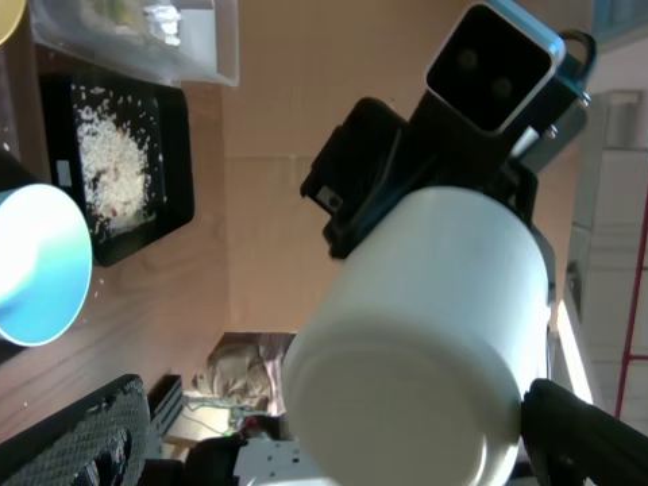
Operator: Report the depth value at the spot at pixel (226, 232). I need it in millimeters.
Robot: 985 millimeters
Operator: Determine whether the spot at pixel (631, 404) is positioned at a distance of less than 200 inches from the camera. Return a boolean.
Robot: true
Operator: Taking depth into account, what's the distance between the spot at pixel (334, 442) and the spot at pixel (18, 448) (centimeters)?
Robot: 6 centimeters
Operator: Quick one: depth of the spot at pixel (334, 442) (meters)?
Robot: 0.10 meters
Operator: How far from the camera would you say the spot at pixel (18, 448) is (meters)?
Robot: 0.06 meters
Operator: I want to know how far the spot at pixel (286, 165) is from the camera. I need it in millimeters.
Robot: 955 millimeters
